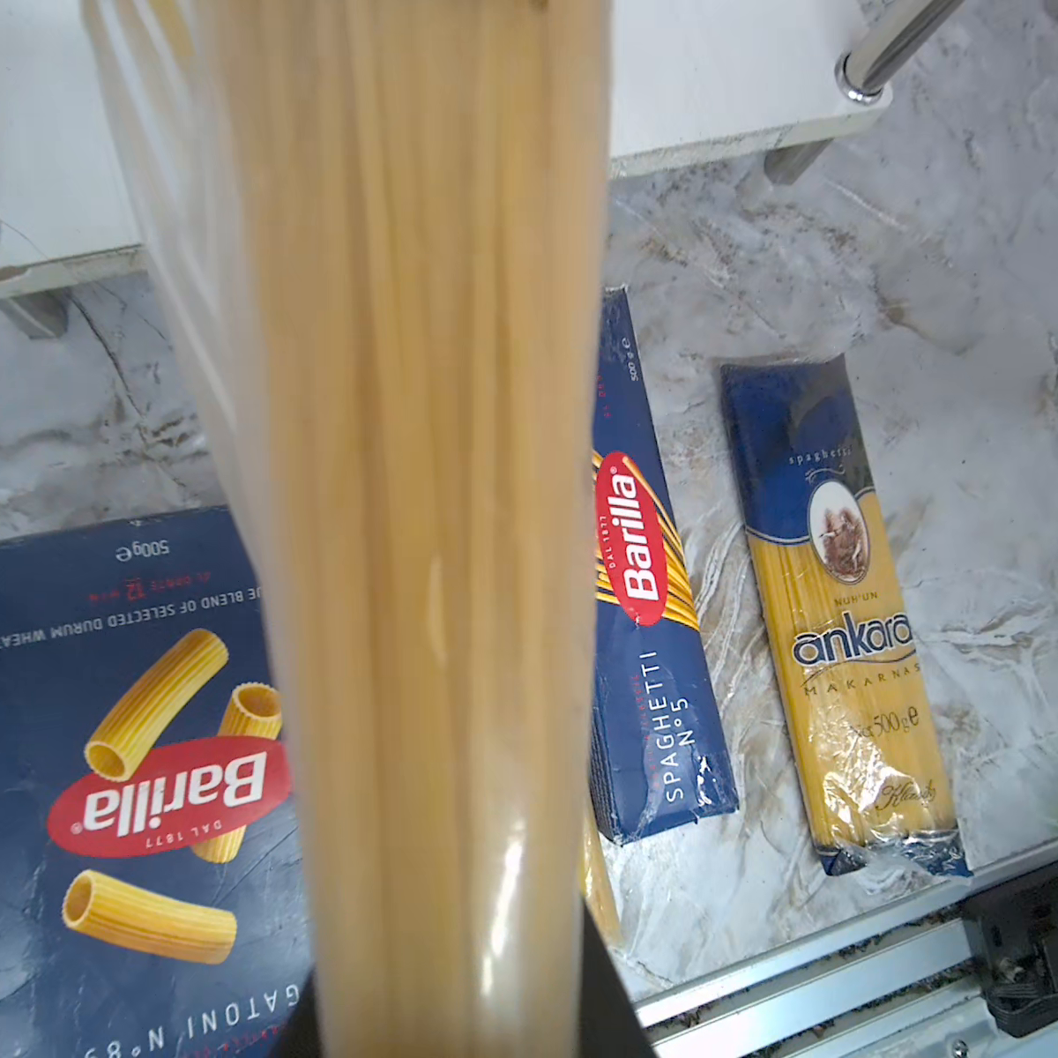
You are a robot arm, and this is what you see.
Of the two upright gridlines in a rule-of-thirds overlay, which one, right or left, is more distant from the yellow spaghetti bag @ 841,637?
Left
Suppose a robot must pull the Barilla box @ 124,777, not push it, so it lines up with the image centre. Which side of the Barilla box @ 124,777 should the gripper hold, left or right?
Right
